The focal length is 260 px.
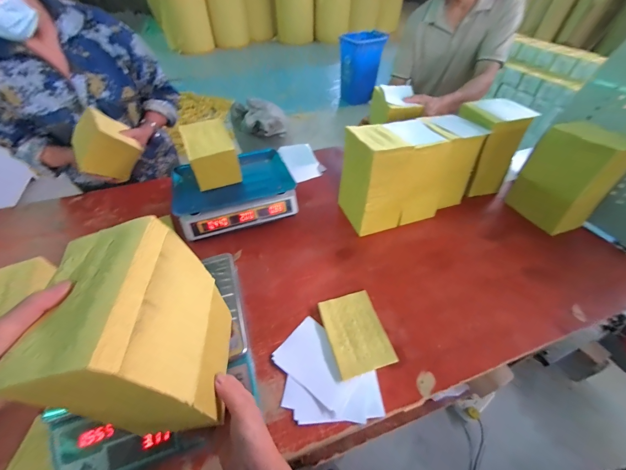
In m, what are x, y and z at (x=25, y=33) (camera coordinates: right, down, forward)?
(-0.729, -0.511, 0.667)

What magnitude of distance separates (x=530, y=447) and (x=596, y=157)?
128.6cm

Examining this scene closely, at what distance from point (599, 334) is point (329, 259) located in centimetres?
132.8

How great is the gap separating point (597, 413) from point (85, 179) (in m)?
2.124

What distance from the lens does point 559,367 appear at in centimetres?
119.5

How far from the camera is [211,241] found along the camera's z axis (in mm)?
711

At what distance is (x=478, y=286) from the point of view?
615mm

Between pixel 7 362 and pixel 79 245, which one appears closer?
pixel 7 362

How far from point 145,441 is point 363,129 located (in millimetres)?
746

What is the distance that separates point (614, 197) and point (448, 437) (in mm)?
1092

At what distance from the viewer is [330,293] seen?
0.614 metres

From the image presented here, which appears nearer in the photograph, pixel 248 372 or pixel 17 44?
pixel 248 372

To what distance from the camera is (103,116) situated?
78.9 centimetres

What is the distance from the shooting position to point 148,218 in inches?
11.52

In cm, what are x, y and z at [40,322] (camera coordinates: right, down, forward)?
(-25.7, 8.3, 24.9)

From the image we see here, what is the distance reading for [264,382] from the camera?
1.615ft

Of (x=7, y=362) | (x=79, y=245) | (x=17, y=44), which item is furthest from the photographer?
(x=17, y=44)

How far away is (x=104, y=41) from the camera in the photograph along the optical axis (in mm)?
784

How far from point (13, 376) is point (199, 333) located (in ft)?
0.500

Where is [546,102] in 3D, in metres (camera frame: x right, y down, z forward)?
(1.592, -0.903, 1.789)

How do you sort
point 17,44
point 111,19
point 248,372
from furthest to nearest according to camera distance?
point 111,19, point 17,44, point 248,372

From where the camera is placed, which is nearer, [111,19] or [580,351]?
[111,19]

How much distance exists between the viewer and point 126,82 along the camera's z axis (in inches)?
33.98
